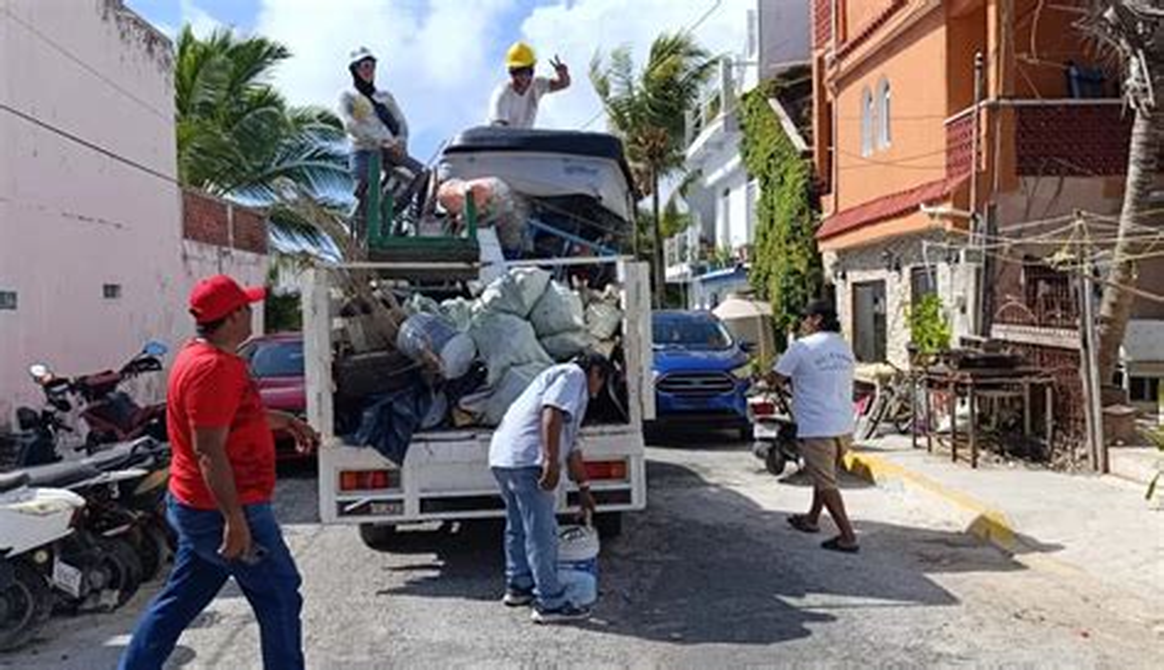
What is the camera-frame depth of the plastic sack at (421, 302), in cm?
834.0
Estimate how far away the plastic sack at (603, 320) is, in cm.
824.2
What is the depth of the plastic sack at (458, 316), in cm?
807.8
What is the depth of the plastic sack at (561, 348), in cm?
807.0
